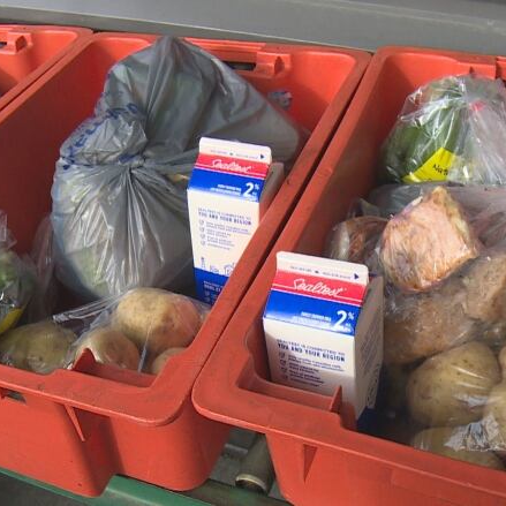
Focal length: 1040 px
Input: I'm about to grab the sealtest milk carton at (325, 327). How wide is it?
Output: Probably around 4.4 inches.
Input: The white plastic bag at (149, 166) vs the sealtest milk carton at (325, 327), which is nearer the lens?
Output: The sealtest milk carton is closest.
